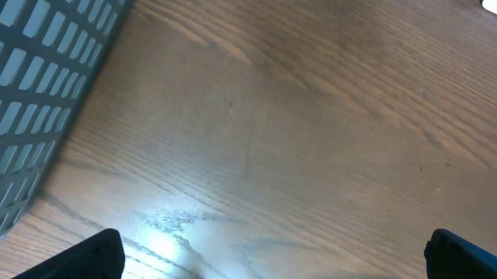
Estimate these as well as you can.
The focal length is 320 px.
| the grey slatted basket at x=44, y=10 distance from fingertips (cm) | 23 |
